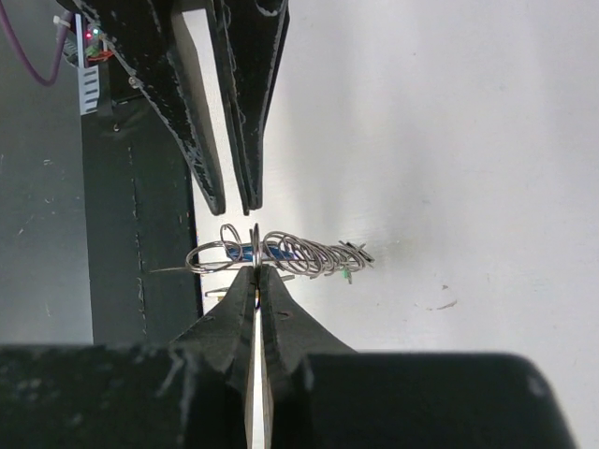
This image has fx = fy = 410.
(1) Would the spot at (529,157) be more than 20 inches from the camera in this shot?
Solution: Nope
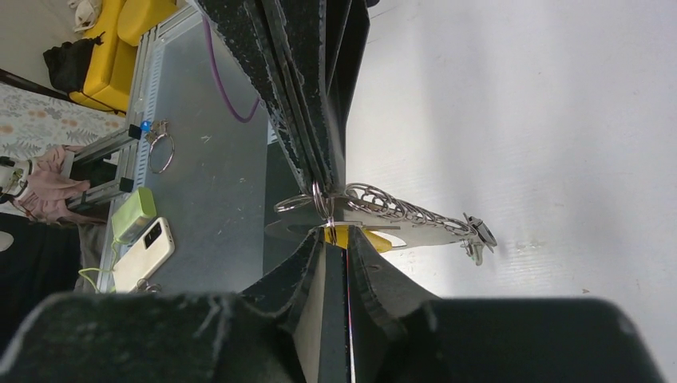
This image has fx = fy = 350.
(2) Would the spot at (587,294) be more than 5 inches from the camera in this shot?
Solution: Yep
